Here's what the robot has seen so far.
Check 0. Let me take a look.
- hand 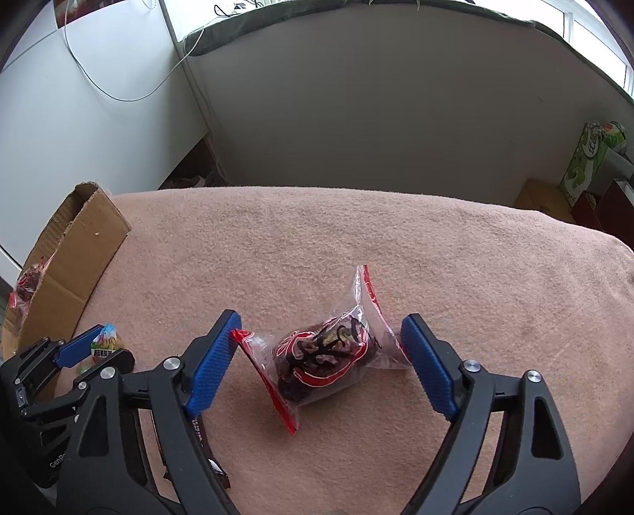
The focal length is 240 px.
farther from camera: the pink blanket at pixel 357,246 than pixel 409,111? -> no
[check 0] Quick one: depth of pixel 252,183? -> 800 mm
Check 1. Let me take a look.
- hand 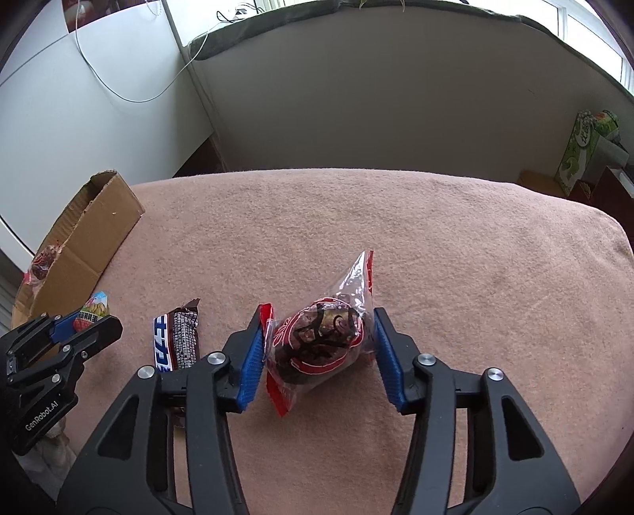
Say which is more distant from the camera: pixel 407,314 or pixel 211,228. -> pixel 211,228
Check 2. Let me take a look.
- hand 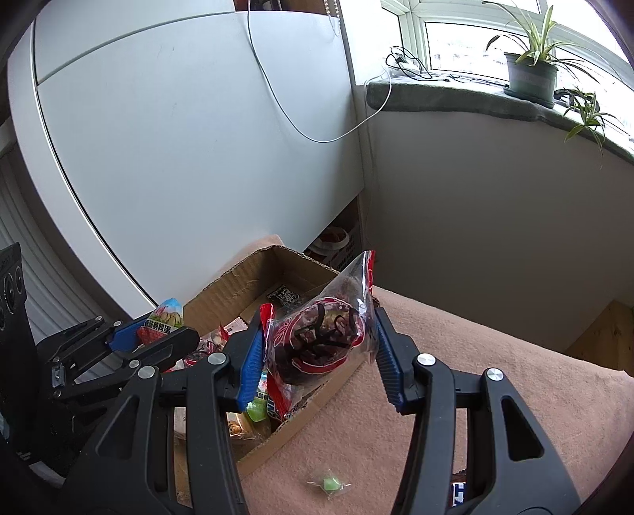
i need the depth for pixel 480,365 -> 190 mm
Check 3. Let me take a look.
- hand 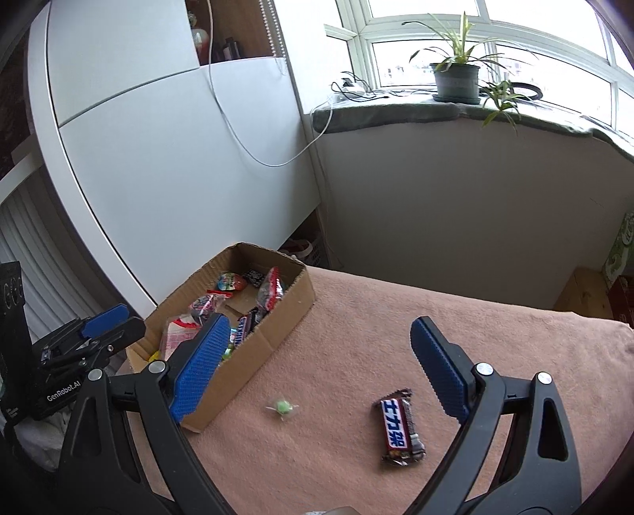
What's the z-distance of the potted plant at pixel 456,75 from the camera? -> 436 mm
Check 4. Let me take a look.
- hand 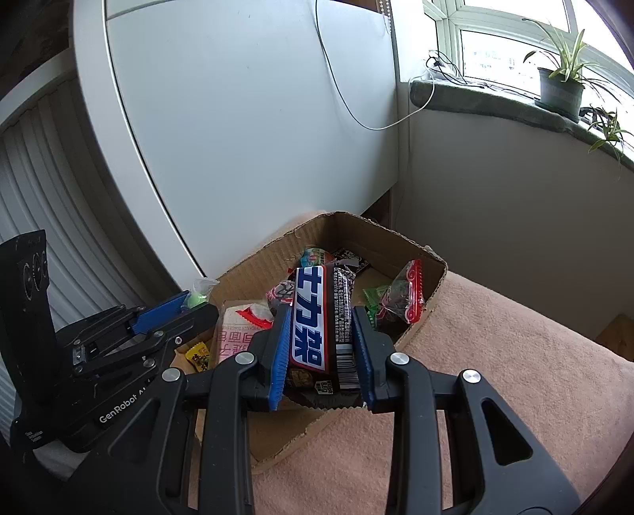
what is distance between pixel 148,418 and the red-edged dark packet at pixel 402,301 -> 183 mm
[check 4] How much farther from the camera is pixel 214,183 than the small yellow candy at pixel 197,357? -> 72 mm
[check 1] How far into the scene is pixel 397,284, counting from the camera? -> 138 mm
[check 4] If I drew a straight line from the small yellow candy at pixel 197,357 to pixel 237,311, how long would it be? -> 84 mm
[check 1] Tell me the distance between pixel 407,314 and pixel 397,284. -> 20 mm
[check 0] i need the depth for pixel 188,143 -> 579 mm
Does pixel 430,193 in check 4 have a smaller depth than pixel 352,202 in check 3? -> yes
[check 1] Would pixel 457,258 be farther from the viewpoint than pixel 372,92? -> no
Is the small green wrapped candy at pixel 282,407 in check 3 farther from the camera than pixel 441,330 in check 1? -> yes
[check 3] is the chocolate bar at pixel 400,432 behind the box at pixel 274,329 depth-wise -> no
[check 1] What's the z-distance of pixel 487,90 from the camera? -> 380 mm
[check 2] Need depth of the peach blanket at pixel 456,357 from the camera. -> 205 mm
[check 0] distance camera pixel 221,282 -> 153 mm
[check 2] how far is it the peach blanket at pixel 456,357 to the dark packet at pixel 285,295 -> 212 mm
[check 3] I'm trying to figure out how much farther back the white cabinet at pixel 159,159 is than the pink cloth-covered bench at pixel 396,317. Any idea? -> 58 mm
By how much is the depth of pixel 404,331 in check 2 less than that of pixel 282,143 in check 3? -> 392 mm
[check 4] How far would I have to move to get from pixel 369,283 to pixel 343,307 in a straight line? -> 181 mm
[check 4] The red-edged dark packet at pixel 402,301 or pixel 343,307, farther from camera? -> the red-edged dark packet at pixel 402,301
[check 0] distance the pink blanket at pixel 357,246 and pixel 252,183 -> 730 mm
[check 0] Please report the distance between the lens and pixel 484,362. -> 98 mm
